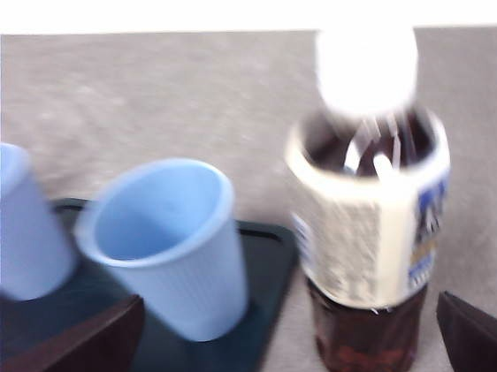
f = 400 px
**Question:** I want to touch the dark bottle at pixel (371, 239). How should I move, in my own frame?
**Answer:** 3.1 centimeters right, then 0.5 centimeters up, then 3.7 centimeters forward

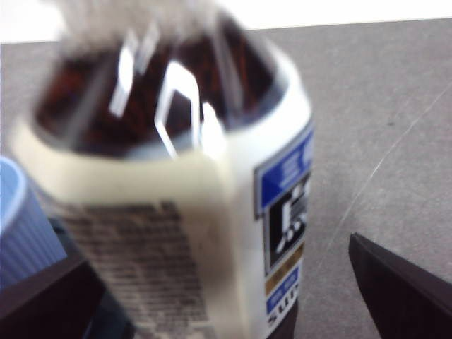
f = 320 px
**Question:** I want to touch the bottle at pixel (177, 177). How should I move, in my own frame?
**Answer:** 1.2 centimeters left, then 4.8 centimeters up, then 4.6 centimeters back

